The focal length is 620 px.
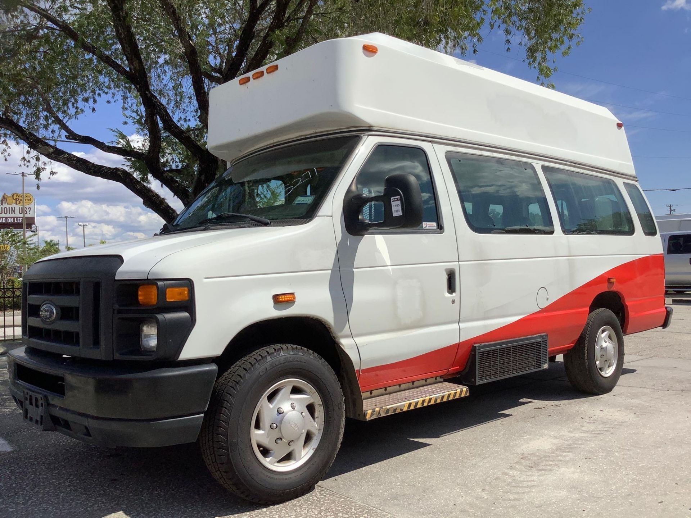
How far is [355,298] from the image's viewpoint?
404 cm

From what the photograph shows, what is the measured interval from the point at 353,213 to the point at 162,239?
1224 millimetres

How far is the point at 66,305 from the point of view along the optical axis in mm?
3680

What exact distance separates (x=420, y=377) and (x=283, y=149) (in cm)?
201

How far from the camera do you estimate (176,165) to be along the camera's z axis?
14578 millimetres

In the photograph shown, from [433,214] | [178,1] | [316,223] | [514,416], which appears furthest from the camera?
[178,1]

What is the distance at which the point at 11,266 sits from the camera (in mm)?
23844

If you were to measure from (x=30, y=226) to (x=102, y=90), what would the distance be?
60089 millimetres

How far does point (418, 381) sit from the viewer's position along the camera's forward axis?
4.56 m

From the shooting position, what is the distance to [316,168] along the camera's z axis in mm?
4293

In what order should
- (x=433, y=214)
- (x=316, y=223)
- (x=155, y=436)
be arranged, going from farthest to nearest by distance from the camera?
(x=433, y=214), (x=316, y=223), (x=155, y=436)

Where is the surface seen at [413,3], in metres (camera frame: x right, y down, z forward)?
(1.10, -4.16, 10.01)

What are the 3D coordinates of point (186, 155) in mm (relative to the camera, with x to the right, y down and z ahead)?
(-3689, -2405, 14258)

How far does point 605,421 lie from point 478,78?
10.5 feet

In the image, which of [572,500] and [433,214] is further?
[433,214]

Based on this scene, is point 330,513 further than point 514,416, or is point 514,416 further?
point 514,416

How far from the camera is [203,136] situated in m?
13.6

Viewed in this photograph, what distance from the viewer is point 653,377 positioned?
7422mm

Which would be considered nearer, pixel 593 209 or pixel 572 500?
pixel 572 500

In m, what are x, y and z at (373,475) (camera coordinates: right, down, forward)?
(0.19, 1.48, 4.20)

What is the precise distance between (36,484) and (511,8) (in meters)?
10.9

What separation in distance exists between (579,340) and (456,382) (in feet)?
6.27

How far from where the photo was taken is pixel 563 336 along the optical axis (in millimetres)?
5895
